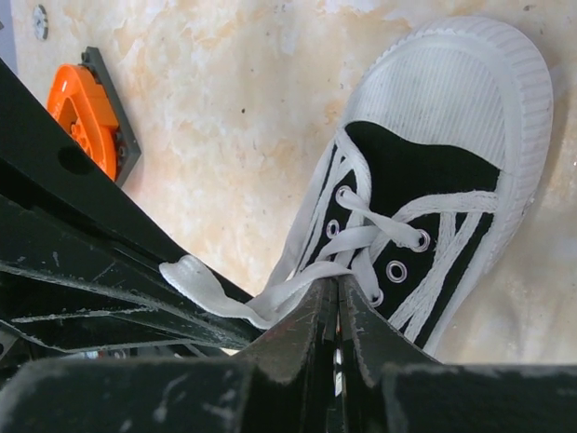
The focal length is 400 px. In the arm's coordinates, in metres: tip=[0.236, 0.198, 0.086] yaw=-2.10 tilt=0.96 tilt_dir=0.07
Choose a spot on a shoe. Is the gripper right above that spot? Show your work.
Shoe: at (427, 172)
Spot straight below the gripper: (367, 271)
Offset right in the image ≈ 0.022 m
Offset up in the image ≈ 0.040 m
Image right, in the arm's axes = (cos(yaw), sin(yaw)) = (cos(-2.10), sin(-2.10)) = (-0.505, -0.863)
Image up, in the arm's axes = (-sin(yaw), cos(yaw)) = (0.863, -0.505)
Move = offset right × image right + offset up × image up = 0.022 × (-0.505, -0.863) + 0.040 × (0.863, -0.505) = (0.023, -0.039) m
New position = tip + move = (0.236, 0.198) + (0.023, -0.039) = (0.259, 0.159) m
Distance to move = √(0.023² + (-0.039)²) = 0.045 m
Lined up (within 0.02 m)? 0.045 ≥ 0.02, so no
